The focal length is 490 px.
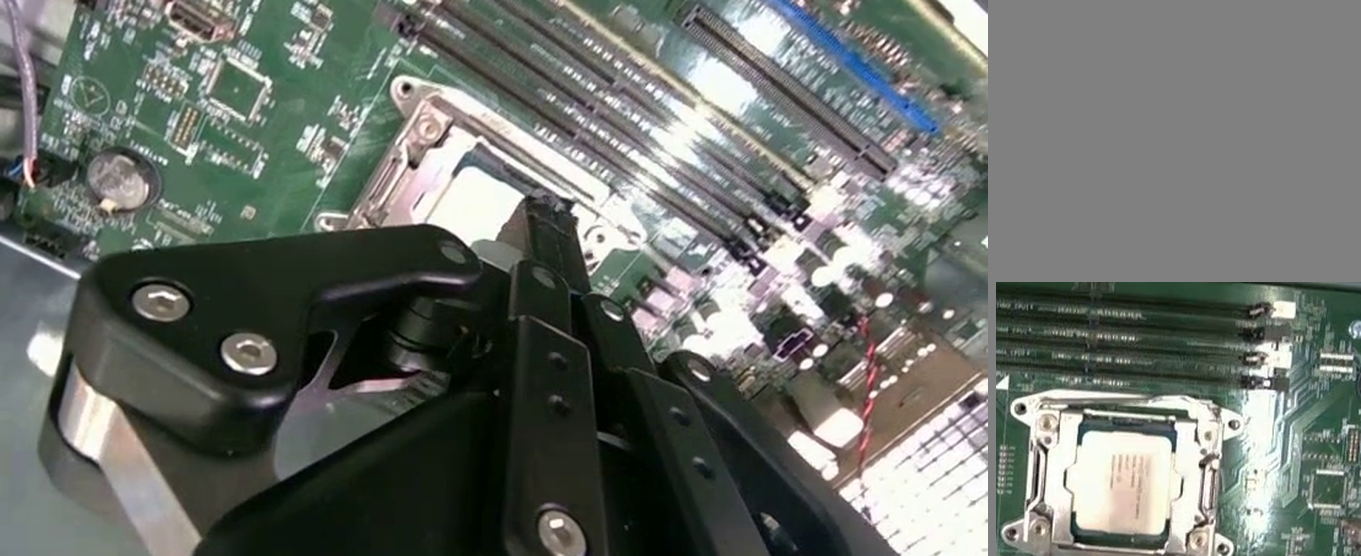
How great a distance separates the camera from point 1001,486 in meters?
0.207

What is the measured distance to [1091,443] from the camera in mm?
205

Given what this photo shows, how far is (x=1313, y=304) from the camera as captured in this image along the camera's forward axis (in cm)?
22.6

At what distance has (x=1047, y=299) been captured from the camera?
0.666ft

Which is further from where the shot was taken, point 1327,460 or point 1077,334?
point 1327,460

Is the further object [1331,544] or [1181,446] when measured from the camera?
[1331,544]

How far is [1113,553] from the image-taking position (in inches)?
8.47

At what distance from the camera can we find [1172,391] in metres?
0.216

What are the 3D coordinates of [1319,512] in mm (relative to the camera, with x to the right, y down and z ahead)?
(62, 42, 233)

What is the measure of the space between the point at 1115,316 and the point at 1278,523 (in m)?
0.117

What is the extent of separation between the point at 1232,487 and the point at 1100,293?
104 mm

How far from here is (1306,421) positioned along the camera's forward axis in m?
0.229

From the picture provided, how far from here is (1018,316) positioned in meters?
0.201

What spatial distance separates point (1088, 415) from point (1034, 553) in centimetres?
6.5

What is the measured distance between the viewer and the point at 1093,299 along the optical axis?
207 millimetres

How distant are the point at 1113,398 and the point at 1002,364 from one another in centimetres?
5.0

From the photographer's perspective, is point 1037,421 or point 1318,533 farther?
point 1318,533

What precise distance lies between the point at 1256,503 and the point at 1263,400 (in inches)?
1.82

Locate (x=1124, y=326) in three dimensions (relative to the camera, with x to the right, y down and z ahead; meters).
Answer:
(-0.023, -0.040, 0.209)

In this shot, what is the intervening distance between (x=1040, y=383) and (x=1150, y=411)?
4.9cm

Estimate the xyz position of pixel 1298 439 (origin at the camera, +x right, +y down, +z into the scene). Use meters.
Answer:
(0.053, 0.009, 0.229)
